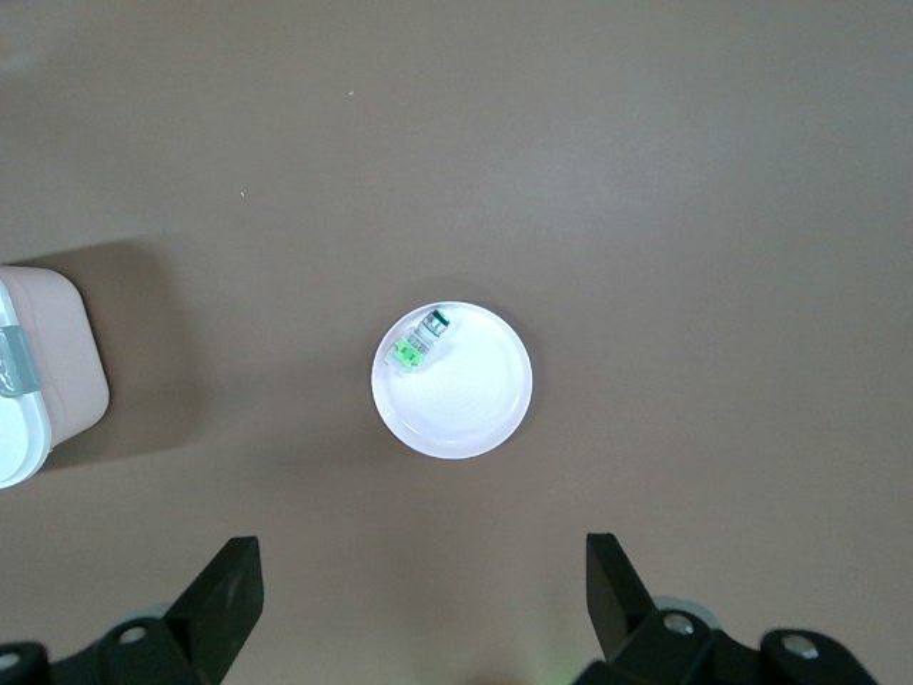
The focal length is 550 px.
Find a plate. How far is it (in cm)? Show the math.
Pixel: (461, 406)
Edges: (395, 324), (508, 437)
Size in the image = sqrt((508 - 395)**2 + (437 - 324)**2) = 160 px
True size ~ 18.4 cm
Depth = focal length * true size / size in the image = 550 * 18.4 / 160 = 63.2 cm
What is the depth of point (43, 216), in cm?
64.6
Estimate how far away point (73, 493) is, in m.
0.70
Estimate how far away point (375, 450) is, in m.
0.67
